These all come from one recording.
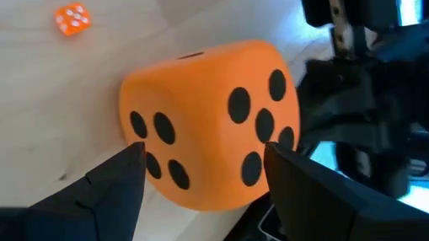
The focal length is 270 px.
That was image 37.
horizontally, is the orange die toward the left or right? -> left
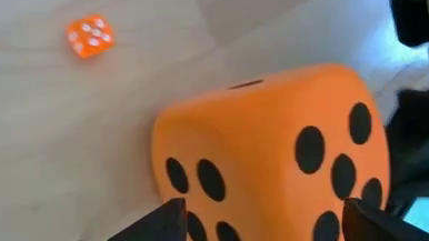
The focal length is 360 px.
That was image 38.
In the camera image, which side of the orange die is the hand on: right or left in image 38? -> right
